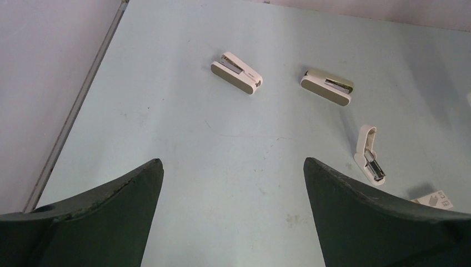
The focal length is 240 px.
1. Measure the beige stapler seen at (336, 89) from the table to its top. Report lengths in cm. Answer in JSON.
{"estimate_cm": 3}
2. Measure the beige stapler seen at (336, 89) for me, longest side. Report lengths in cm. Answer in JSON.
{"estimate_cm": 10}
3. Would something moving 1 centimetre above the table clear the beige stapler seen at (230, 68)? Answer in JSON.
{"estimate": false}
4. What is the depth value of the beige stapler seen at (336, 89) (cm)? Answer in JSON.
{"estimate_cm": 47}
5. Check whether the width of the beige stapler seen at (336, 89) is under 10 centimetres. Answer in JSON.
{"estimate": true}
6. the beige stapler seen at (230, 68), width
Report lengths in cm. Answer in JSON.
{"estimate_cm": 5}
